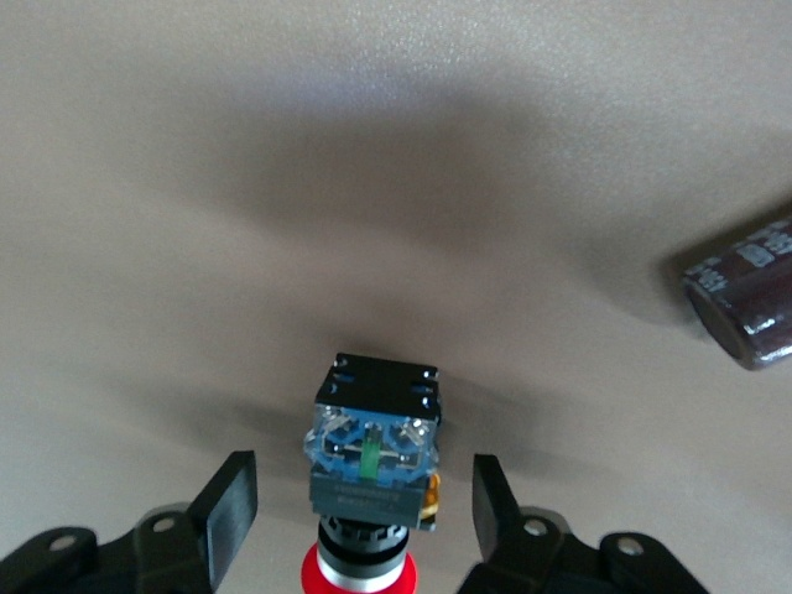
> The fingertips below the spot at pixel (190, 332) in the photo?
yes
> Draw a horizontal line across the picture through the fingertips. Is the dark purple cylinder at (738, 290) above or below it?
above
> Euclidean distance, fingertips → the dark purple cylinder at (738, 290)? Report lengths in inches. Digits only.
5
